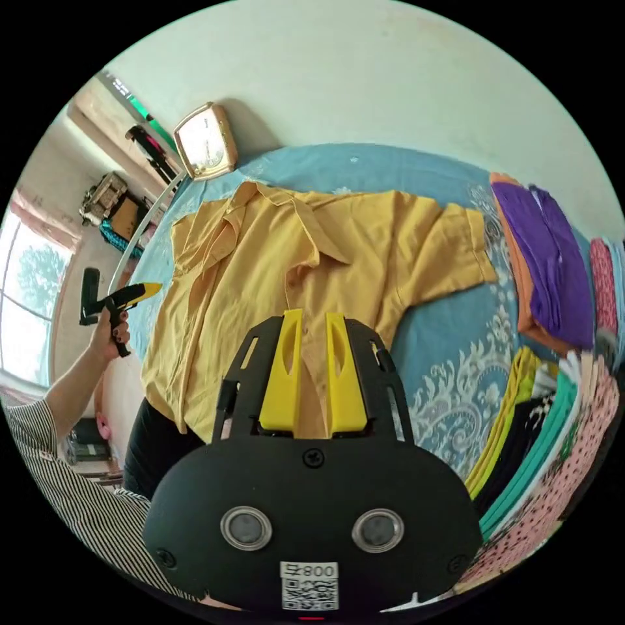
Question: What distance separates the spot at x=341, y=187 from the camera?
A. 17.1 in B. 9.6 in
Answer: A

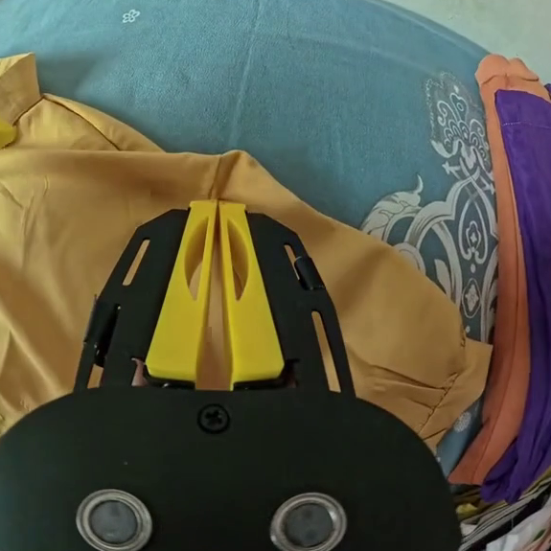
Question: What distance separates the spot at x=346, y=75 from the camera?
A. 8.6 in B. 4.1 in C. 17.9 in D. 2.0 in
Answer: A

